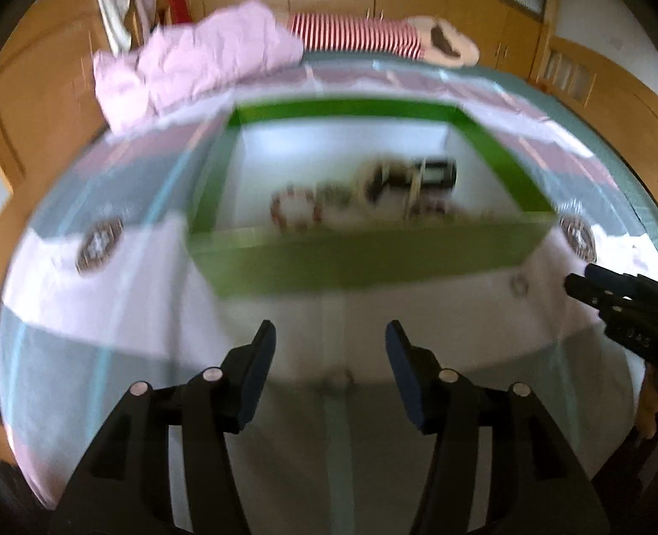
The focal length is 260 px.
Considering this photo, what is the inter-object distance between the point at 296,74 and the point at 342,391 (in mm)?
639

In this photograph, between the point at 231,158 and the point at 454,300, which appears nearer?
the point at 454,300

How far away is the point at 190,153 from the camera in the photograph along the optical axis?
0.30 m

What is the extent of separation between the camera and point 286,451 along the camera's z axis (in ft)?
0.42

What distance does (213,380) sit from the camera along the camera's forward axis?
0.07 m

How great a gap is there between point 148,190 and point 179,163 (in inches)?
2.26

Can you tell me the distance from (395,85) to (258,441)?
63.8cm

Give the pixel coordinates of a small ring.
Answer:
(519, 284)

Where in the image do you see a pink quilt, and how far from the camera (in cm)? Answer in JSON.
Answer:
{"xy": [189, 62], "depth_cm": 37.3}

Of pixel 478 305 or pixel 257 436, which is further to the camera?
pixel 478 305

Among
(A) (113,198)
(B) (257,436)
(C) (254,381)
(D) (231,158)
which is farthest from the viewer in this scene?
(A) (113,198)

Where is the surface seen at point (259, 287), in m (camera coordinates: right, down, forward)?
(-0.046, 0.014, 0.170)

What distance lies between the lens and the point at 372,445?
13.2cm

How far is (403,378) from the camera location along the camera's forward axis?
86 millimetres

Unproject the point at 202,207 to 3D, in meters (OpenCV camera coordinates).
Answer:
(-0.083, -0.039, 0.153)

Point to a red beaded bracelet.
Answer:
(295,207)

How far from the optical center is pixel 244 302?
18.2 centimetres

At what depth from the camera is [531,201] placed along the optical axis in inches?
6.90

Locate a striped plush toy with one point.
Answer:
[371,33]

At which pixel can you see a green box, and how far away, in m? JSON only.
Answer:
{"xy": [354, 268], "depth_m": 0.164}

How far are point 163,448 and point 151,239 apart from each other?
0.23 m

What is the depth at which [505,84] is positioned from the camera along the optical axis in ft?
2.20
